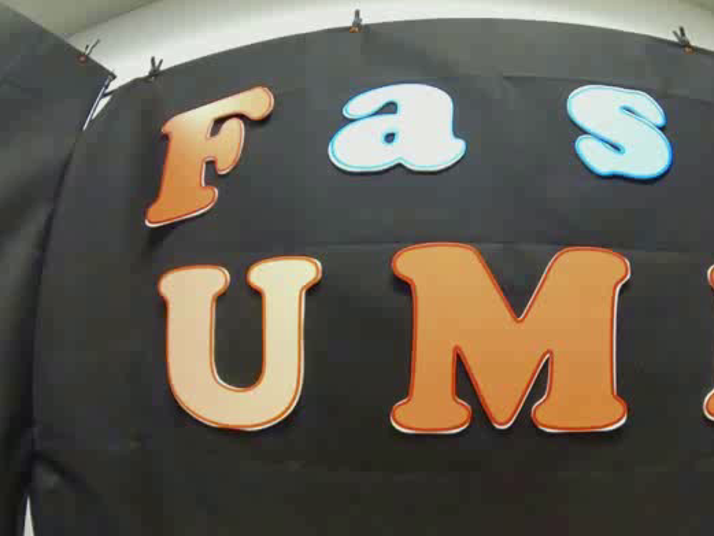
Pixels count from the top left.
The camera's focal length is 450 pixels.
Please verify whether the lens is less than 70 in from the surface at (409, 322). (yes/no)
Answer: Yes.
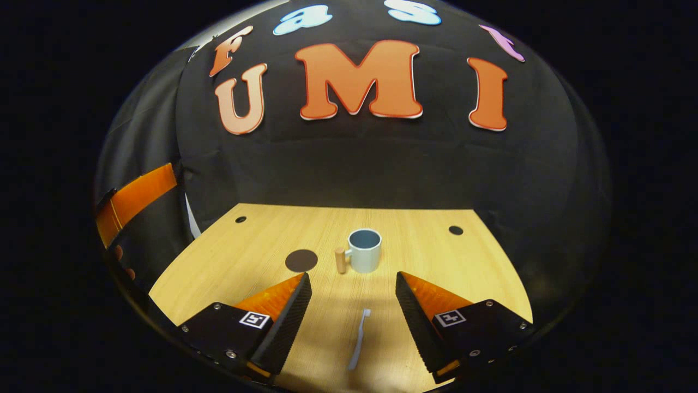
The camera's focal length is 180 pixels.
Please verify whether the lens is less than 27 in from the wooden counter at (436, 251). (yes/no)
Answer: Yes.
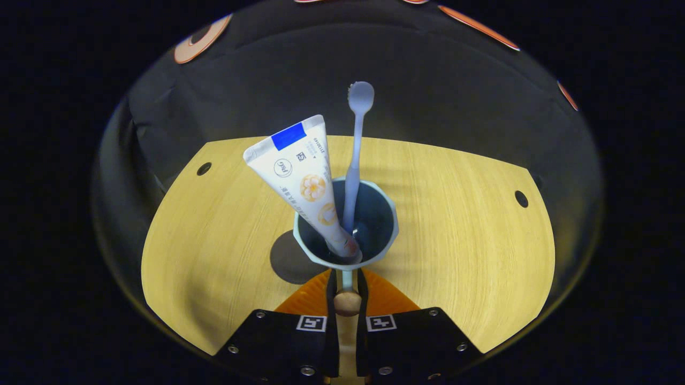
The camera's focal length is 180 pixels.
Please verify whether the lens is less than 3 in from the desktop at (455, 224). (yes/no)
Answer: No.
